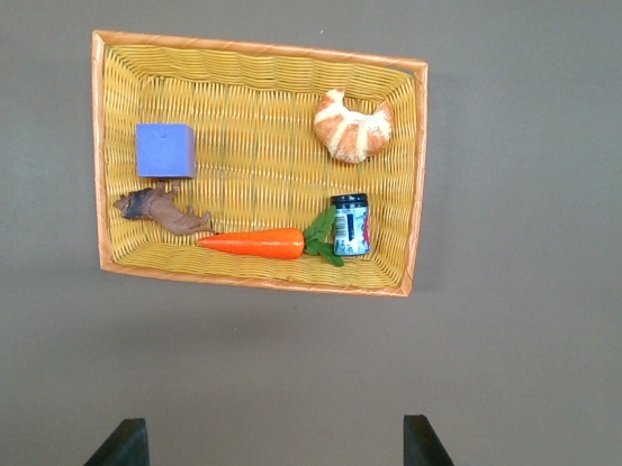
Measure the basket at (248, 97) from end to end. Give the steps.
Actual span ≈ 39.5 cm
Endpoints: (95, 151), (423, 179)
Span in the image = √((423 − 95)² + (179 − 151)²) = 329 px
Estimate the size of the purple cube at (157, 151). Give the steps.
Actual span ≈ 6.8 cm
Endpoints: (136, 151), (195, 151)
Span in the image = 195 − 136 = 59 px
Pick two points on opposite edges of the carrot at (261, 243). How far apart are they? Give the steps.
Actual span ≈ 14.0 cm
Endpoints: (199, 243), (304, 243)
Span in the image = 304 − 199 = 105 px
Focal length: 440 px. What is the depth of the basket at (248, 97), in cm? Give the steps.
Depth = focal length × actual span / span in the image = 440 × 39.5 / 329 = 52.8 cm
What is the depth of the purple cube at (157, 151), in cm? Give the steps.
Depth = focal length × actual span / span in the image = 440 × 6.8 / 59 = 50.7 cm
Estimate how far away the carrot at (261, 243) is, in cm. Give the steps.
Depth = focal length × actual span / span in the image = 440 × 14.0 / 105 = 58.7 cm
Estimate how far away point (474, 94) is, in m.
0.573
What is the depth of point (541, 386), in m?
0.634
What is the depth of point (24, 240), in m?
0.600
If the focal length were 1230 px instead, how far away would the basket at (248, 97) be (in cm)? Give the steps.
Depth = focal length × actual span / span in the image = 1230 × 39.5 / 329 = 147.7 cm
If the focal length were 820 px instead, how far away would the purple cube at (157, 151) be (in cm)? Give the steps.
Depth = focal length × actual span / span in the image = 820 × 6.8 / 59 = 94.5 cm
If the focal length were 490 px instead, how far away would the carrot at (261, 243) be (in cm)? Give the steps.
Depth = focal length × actual span / span in the image = 490 × 14.0 / 105 = 65.3 cm
